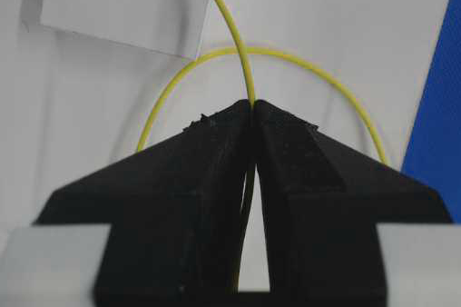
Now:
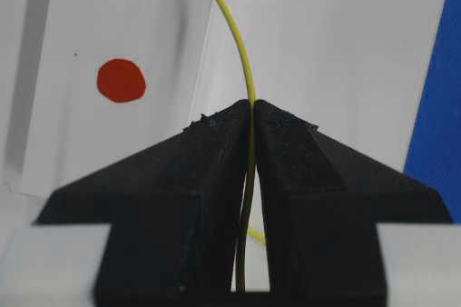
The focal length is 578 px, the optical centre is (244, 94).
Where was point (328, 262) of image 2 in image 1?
on the gripper
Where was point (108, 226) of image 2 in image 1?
on the gripper
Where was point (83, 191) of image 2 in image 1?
on the gripper
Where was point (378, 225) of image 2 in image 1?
on the gripper
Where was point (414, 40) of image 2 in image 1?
out of view
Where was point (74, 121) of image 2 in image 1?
out of view
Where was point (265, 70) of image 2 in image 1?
out of view
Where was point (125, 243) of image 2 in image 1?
on the gripper
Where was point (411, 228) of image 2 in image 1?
on the gripper
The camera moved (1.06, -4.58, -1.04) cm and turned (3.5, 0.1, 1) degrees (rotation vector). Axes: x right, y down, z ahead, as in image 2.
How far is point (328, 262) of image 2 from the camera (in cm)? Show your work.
In image 1: it moves with the camera, so can't triangulate
Depth ≈ 6.7 cm
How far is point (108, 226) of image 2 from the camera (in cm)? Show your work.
In image 1: it moves with the camera, so can't triangulate
Depth ≈ 7.2 cm
